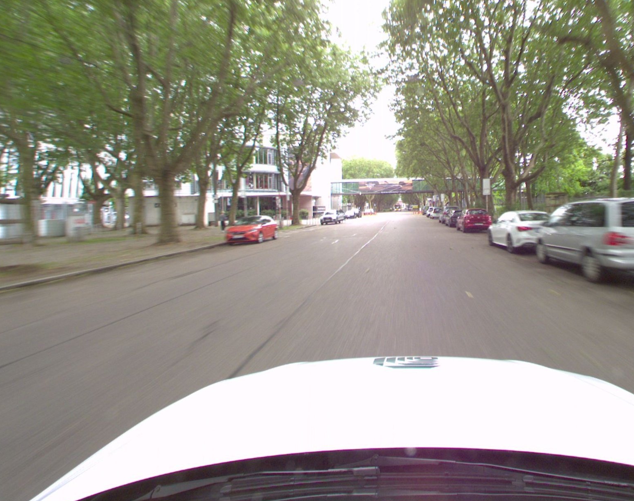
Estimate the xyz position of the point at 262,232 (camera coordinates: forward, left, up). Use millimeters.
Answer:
(22008, 2645, 980)

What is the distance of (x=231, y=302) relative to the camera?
746 centimetres

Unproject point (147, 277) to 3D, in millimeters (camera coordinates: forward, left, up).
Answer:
(11420, 4141, -605)

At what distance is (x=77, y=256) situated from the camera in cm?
1759

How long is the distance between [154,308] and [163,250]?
1202cm

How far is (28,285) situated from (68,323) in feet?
19.5

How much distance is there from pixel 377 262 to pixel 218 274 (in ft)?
13.6

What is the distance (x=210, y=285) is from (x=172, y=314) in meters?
2.37

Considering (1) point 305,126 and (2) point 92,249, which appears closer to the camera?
(2) point 92,249

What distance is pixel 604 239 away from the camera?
6637 millimetres

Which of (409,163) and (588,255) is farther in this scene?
(409,163)

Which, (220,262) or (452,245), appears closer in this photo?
(220,262)

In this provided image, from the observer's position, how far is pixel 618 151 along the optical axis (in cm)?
2302

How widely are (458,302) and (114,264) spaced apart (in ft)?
40.0

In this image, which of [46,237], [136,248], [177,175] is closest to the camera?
[136,248]

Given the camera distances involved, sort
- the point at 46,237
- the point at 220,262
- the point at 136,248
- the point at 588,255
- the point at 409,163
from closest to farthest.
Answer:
1. the point at 588,255
2. the point at 220,262
3. the point at 136,248
4. the point at 46,237
5. the point at 409,163

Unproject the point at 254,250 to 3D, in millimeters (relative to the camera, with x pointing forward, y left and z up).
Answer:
(17306, 2354, 38)

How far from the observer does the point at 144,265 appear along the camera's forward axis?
1480 centimetres

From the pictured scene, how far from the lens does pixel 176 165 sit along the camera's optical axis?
2047 centimetres

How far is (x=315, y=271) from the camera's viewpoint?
10325 millimetres

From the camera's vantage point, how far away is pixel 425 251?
1364 centimetres

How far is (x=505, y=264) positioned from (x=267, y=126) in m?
46.8

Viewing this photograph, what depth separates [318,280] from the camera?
8899 millimetres
